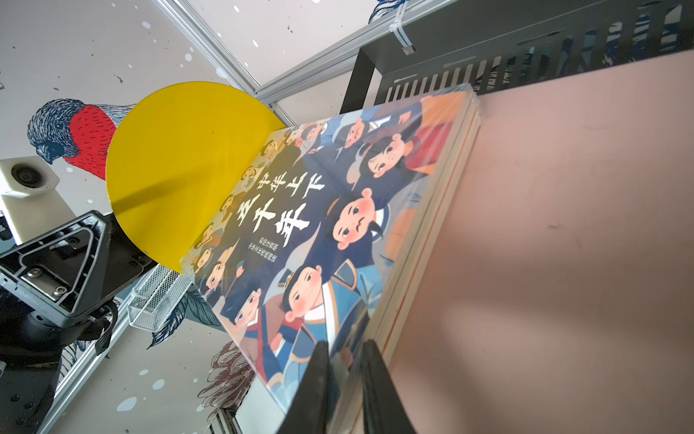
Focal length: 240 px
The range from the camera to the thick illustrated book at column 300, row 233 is 154mm.
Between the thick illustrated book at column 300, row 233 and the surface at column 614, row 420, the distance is 141mm.
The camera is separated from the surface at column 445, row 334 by 100mm.
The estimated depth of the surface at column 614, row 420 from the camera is 67mm.
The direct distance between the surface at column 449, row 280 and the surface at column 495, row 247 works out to 23mm.
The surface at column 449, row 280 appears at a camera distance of 108mm.
